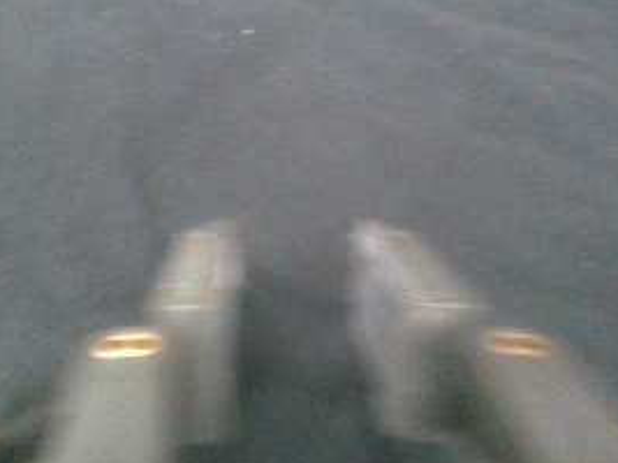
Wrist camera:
The dark cloth seen at [334, 96] lies at roughly 16.5 cm from the camera.
Of the pair the point at [547, 26] and the point at [343, 149], the one farther out is the point at [547, 26].
The z-distance from the camera to the point at [477, 65] is 17.6 cm.
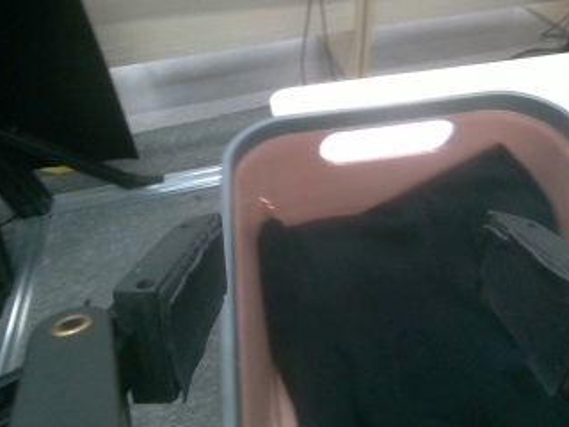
The point at [406, 43] lies at roughly 179.6 cm from the camera.
Of the pair the point at [559, 88] and the cloth seen at [383, 301], the one farther out is the point at [559, 88].
The z-distance from the camera to the point at [329, 75] is 164.2 cm.
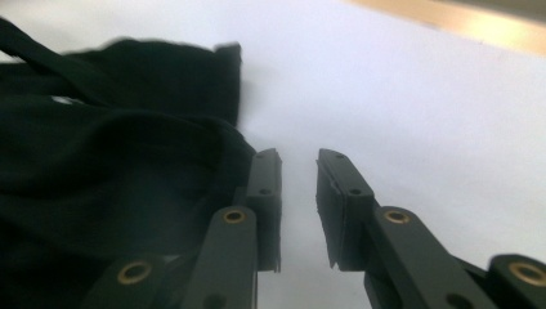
The point at [235, 89] lies at roughly 18.7 cm from the camera.
Of the pair the point at [390, 229] and the cloth seen at [97, 179], the one farther out is the cloth seen at [97, 179].
The z-distance from the camera to the point at [380, 63] is 22.5 cm.
